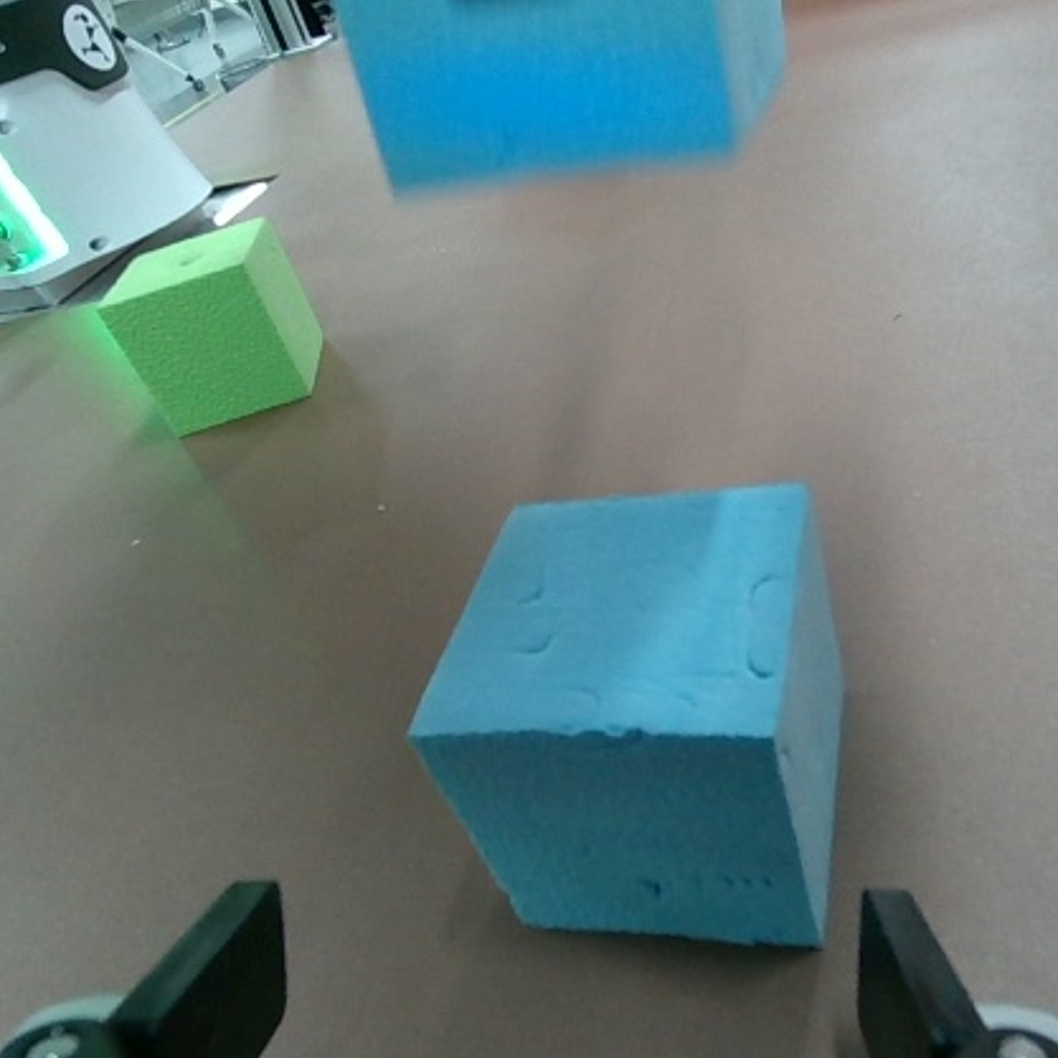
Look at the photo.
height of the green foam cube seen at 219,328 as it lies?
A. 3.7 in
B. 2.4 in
B.
